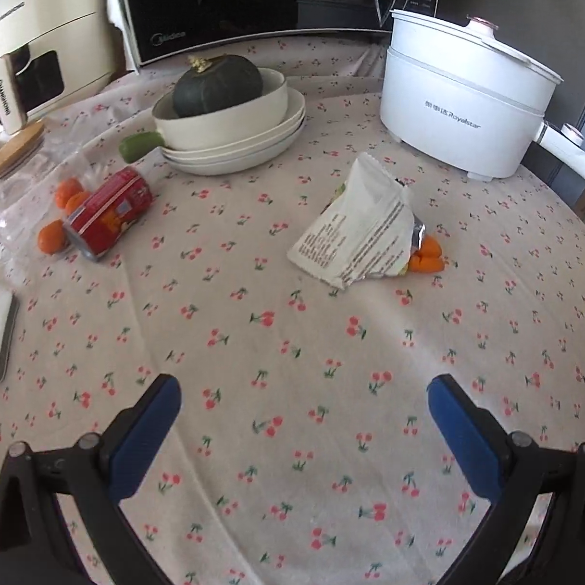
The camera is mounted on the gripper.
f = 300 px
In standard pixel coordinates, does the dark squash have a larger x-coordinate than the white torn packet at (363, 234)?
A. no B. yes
A
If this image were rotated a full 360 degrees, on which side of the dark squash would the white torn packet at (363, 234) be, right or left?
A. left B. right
B
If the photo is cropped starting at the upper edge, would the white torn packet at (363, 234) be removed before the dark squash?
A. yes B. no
B
